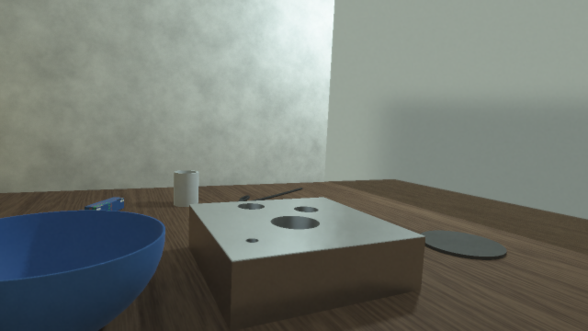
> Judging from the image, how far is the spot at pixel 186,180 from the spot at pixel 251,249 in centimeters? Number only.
34.4
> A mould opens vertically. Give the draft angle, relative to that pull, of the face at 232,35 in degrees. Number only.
0
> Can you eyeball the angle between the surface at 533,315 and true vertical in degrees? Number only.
90
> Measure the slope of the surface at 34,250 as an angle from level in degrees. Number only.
62
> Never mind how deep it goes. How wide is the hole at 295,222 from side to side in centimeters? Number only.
4.6
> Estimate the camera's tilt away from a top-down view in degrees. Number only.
84
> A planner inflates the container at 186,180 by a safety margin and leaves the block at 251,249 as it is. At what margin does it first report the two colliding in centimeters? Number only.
19.0
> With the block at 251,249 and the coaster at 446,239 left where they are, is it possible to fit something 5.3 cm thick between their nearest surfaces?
Yes
